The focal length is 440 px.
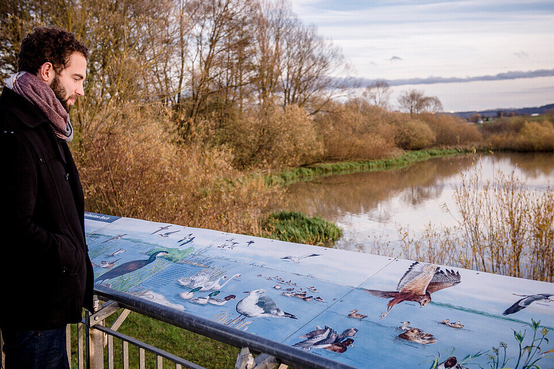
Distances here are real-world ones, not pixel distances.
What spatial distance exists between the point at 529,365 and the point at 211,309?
3.76 ft

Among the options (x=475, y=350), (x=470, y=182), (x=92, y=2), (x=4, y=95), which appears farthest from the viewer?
(x=92, y=2)

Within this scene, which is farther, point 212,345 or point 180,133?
point 180,133

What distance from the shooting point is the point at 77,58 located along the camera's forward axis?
1868mm

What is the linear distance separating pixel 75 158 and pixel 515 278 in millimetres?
7174

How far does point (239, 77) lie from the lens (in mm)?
19043

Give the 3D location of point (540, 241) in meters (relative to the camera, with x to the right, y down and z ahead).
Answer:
(3.38, 0.72, 5.54)

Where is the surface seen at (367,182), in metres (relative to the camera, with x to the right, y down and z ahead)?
(3.82, -0.07, 18.28)

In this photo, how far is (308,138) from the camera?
2081 centimetres

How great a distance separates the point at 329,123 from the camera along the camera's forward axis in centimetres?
2483

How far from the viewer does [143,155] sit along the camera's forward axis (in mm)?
7481

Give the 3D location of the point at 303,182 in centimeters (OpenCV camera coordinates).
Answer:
(119, -11, 1973)

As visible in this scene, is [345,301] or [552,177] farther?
[552,177]

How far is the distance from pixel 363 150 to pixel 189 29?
545 inches

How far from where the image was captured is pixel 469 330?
1476 millimetres

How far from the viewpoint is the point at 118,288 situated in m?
2.08

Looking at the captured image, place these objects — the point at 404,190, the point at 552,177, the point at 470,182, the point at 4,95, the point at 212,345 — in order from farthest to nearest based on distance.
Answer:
the point at 404,190 > the point at 552,177 > the point at 470,182 > the point at 212,345 > the point at 4,95

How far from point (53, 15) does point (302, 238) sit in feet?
21.8

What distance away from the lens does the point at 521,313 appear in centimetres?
155

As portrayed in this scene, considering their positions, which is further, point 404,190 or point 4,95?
point 404,190

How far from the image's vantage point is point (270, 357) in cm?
143

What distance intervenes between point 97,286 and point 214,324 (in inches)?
29.5

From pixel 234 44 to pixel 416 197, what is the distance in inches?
392
